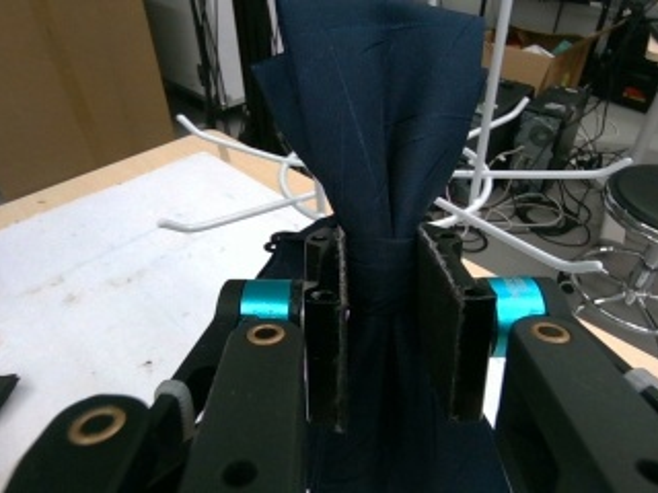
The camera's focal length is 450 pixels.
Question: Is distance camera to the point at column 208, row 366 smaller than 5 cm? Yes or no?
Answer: No

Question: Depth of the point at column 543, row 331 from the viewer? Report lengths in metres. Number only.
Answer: 0.070

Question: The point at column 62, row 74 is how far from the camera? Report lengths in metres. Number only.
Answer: 1.700

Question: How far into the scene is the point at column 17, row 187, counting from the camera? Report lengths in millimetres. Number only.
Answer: 1793

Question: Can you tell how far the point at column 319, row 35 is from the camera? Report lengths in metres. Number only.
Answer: 0.094

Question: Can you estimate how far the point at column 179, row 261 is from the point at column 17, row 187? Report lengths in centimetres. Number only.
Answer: 172.7

